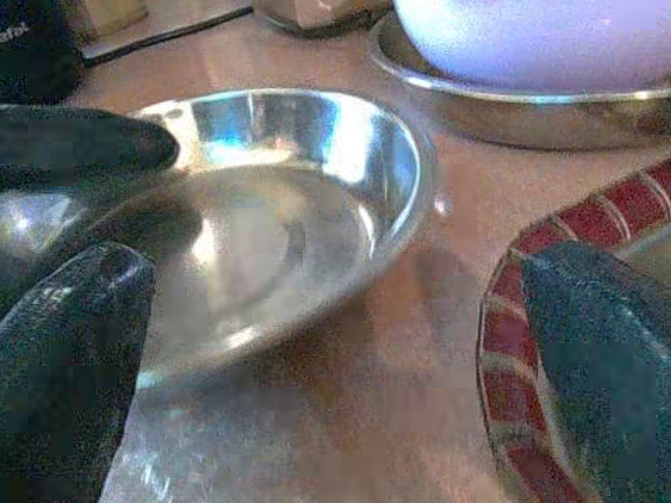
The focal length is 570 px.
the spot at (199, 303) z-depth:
18.1 centimeters
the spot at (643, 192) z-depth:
19.4 centimeters
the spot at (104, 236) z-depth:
21.2 centimeters
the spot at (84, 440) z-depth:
6.9 centimeters
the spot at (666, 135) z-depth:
20.0 centimeters
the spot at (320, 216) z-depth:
20.1 centimeters
